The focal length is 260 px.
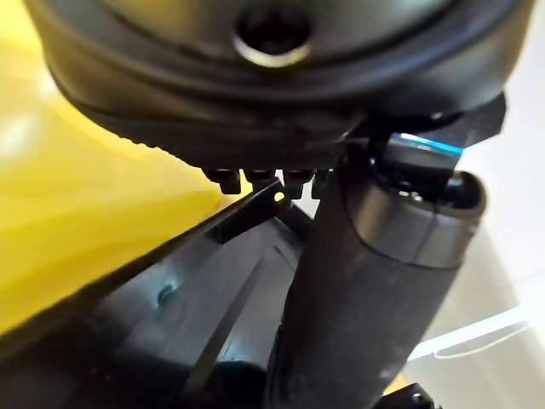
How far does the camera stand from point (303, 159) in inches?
2.89

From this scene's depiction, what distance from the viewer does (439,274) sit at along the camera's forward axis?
2.18 inches

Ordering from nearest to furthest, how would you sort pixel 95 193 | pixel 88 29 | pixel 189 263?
pixel 88 29 → pixel 189 263 → pixel 95 193

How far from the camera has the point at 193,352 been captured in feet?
0.27

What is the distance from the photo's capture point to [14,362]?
4.1 centimetres

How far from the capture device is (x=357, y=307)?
61 mm

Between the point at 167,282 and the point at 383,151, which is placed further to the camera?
the point at 167,282

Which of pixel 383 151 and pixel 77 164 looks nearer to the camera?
pixel 383 151

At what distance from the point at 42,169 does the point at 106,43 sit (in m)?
0.10

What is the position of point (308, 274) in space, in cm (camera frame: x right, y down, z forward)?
(0.7, 1.7, 7.1)

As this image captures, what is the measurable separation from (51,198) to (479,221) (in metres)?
0.15

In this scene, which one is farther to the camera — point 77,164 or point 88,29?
point 77,164

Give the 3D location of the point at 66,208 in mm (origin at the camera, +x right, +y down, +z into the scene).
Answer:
(-99, -3, 115)

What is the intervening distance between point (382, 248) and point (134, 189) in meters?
0.13

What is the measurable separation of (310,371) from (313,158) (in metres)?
0.06

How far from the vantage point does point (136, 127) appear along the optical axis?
6.1cm

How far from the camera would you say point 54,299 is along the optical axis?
0.10m

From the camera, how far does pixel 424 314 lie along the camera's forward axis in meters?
0.06

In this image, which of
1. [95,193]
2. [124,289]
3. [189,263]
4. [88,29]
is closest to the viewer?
[88,29]

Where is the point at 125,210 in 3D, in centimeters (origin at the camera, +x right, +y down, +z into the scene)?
(-8.3, -0.2, 13.3)

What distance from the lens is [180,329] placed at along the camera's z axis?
79mm

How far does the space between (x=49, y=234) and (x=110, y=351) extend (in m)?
0.08

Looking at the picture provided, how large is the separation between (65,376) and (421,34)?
3.48 inches
